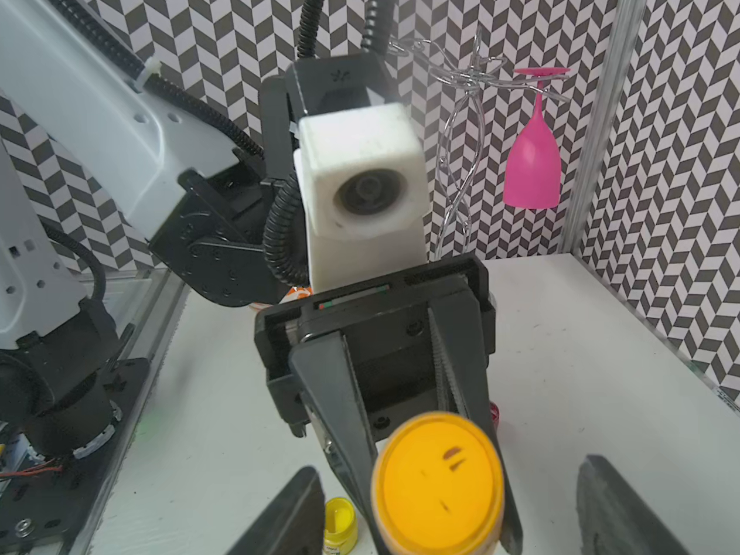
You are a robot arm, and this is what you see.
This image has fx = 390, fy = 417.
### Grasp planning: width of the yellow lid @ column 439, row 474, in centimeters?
About 3.1 centimeters

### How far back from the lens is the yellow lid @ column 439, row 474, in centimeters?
About 9.7 centimeters

